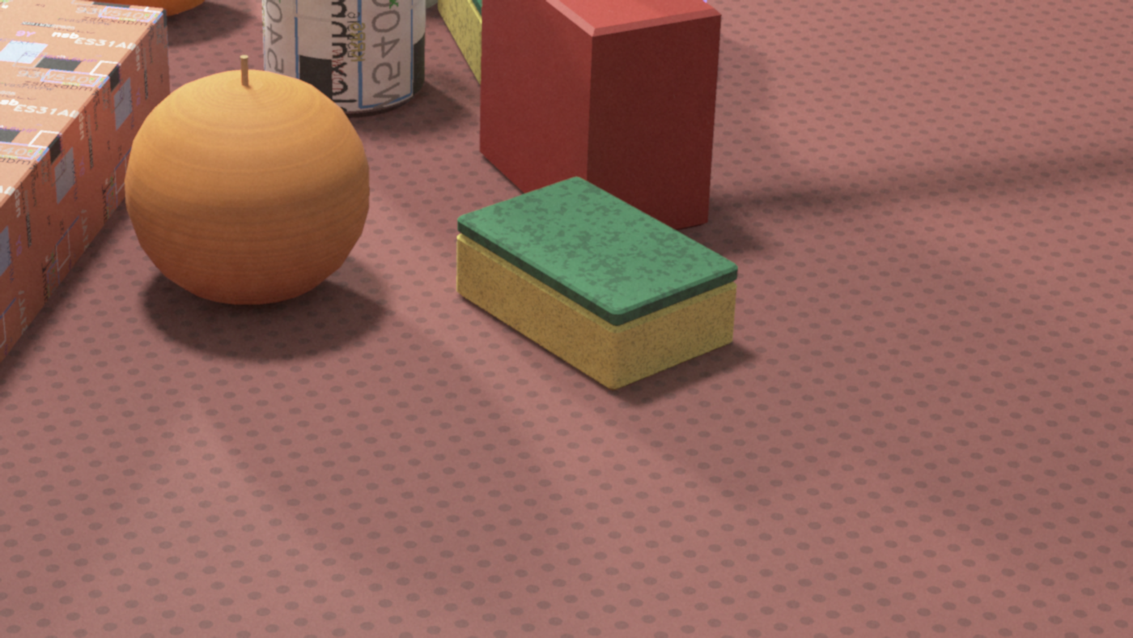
**How far is the sponge at x=596, y=281 from me, looking through this camera? (Unit: inches)**
32.7 inches

**From where this photo was taken, how far away is point x=999, y=499? (Unit: inches)**
30.7 inches

**What's the range from the camera to point x=681, y=298? (Unit: inches)**
32.7 inches

